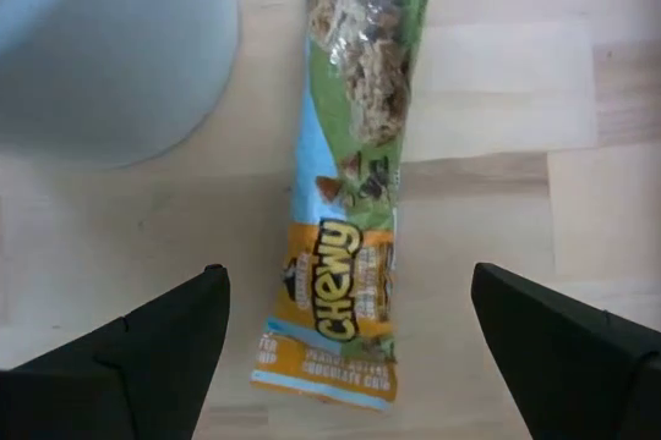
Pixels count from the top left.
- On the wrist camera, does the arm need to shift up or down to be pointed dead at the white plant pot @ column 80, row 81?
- up
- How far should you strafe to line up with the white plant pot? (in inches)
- left 2.2 inches
